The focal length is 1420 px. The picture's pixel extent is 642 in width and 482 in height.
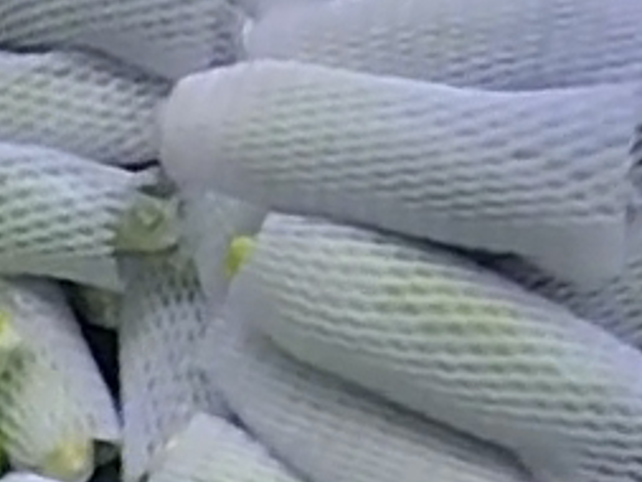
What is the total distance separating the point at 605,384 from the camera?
621 mm

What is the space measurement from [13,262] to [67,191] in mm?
53

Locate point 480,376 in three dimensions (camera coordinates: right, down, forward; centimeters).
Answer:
(7.1, 6.0, 62.7)

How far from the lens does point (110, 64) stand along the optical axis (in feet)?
2.60

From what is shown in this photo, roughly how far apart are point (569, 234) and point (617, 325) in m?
0.07

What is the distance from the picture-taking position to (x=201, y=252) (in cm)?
77.8

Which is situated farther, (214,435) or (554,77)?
(214,435)

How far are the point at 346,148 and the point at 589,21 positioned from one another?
12.3 cm

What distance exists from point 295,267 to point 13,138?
22.1 centimetres

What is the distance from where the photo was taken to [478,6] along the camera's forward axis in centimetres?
67.7

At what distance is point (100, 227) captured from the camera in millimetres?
768

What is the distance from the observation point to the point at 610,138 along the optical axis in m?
0.61

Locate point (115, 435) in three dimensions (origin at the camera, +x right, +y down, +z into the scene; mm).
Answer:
(-112, 105, 765)

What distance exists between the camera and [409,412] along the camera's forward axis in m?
0.65

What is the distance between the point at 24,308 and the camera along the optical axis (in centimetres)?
78.7

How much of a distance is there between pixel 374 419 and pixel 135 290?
19.2 centimetres

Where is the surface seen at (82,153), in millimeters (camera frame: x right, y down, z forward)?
(-131, -48, 783)

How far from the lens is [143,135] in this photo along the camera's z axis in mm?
787

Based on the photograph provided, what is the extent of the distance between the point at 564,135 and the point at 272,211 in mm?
139
